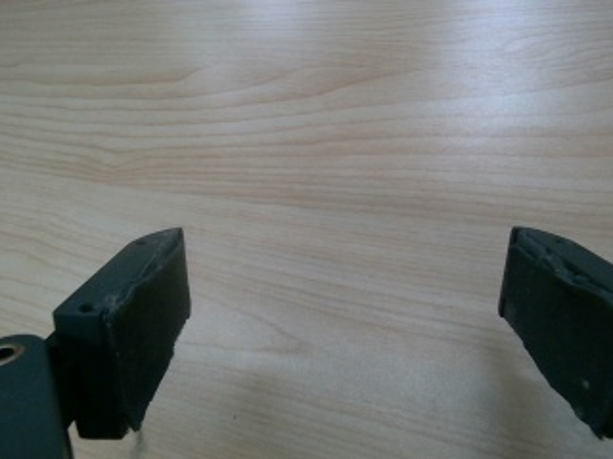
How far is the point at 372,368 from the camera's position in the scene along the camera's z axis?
0.112 metres

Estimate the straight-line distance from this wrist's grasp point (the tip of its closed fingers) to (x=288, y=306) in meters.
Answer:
0.027

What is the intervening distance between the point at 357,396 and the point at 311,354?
0.017 metres

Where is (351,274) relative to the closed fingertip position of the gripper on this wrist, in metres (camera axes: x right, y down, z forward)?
(0.004, 0.008, 0.017)

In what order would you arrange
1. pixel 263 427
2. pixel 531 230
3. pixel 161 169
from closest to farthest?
pixel 531 230, pixel 263 427, pixel 161 169

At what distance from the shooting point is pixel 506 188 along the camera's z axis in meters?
0.138

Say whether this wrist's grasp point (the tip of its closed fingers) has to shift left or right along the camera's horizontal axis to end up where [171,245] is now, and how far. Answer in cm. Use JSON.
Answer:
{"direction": "left", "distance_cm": 3.9}

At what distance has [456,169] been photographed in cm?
14.8

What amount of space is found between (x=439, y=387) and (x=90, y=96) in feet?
0.723

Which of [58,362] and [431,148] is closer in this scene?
[58,362]

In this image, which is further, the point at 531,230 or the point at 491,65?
the point at 491,65

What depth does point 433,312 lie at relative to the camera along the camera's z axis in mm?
118

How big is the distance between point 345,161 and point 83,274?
10.4 centimetres

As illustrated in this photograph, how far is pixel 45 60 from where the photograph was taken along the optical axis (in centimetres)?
26.0

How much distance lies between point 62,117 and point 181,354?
0.524ft

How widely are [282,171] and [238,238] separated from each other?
0.110ft

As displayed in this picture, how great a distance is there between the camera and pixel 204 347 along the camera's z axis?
12.4 centimetres

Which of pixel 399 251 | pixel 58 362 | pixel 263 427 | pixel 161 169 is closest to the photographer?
pixel 58 362

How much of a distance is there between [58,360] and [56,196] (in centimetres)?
13.6

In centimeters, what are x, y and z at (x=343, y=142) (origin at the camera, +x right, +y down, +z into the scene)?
(1.5, -3.5, 16.6)

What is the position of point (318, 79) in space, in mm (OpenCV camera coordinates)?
(6, -70, 195)

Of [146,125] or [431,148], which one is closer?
[431,148]

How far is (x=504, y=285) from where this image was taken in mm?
91

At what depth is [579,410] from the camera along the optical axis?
7.0 cm

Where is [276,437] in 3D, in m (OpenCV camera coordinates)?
(-0.007, 0.053, 0.106)

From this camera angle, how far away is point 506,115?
0.159 metres

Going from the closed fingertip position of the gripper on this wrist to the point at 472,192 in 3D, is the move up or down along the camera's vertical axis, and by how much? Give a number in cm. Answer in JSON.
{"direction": "up", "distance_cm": 1.9}
